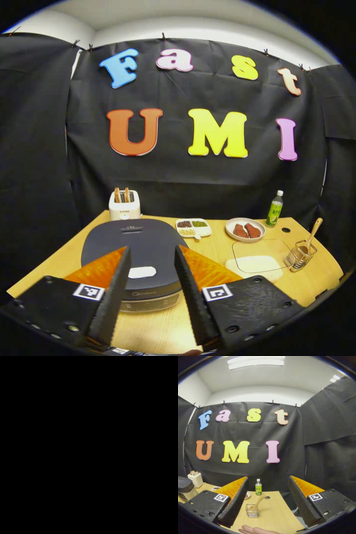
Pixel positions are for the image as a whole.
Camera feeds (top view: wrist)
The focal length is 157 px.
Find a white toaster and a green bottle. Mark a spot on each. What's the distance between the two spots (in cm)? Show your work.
White toaster: at (125, 204), depth: about 60.6 cm
Green bottle: at (274, 208), depth: about 62.3 cm
Gap in the image plane: about 71.9 cm
Depth gap = 62.3 - 60.6 = 1.7 cm
Distance = sqrt(gap in the image plane^2 + depth gap^2) = sqrt(71.9^2 + 1.7^2) = 71.9 cm
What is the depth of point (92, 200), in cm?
97.9
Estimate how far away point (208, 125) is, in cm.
83.1
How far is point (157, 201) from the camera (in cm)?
93.8
